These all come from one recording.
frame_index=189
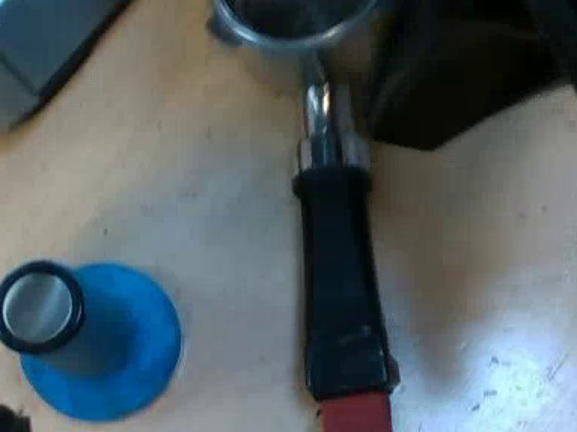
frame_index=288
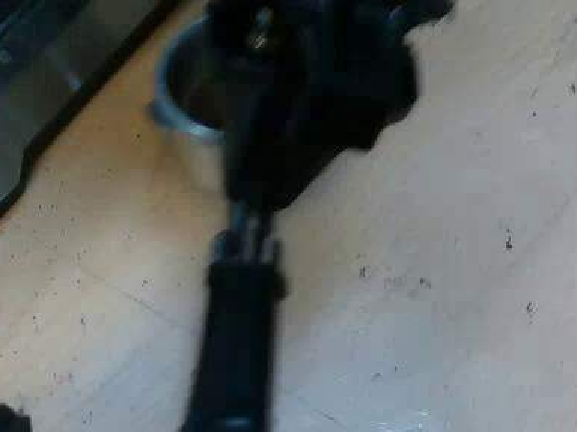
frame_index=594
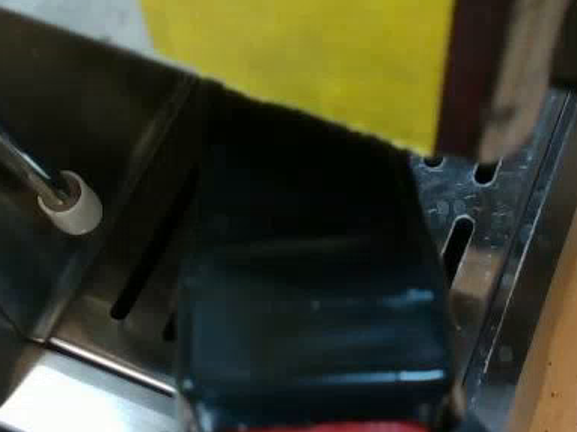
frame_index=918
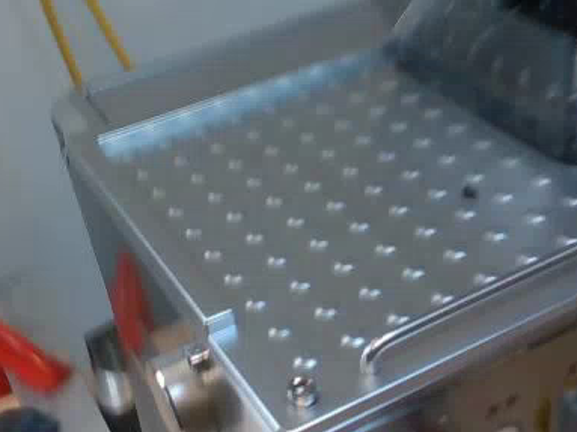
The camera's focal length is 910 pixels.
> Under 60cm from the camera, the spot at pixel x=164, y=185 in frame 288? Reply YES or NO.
YES
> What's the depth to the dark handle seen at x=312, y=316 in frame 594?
9.5cm from the camera.
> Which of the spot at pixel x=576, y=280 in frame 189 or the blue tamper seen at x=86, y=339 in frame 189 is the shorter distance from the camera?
The blue tamper seen at x=86, y=339 in frame 189.
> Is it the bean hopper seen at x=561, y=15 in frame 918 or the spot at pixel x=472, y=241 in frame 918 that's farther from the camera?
The bean hopper seen at x=561, y=15 in frame 918, by depth.
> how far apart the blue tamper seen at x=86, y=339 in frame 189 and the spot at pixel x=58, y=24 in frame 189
approx 11.1cm
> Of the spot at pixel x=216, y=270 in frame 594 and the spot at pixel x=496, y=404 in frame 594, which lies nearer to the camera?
The nearer one is the spot at pixel x=216, y=270 in frame 594.
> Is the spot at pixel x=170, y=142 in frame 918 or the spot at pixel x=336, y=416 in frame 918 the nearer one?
The spot at pixel x=336, y=416 in frame 918 is closer to the camera.
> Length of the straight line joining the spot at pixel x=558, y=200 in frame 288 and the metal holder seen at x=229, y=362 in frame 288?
I'd say 14.9cm.
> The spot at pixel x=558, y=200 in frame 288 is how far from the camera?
Around 35.6cm.
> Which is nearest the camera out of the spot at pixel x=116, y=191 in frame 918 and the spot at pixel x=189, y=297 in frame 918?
The spot at pixel x=189, y=297 in frame 918 is in front.
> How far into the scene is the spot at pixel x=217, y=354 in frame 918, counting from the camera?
Roughly 30.3cm from the viewpoint.
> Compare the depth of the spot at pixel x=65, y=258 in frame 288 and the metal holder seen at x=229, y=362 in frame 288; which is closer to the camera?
The metal holder seen at x=229, y=362 in frame 288 sits closer.
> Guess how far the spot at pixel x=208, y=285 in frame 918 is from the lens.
The depth is 32.1cm.
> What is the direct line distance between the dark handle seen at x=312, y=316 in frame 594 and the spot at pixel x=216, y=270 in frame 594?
roughly 1.2cm
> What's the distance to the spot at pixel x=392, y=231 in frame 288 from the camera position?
I'd estimate 34.9cm.
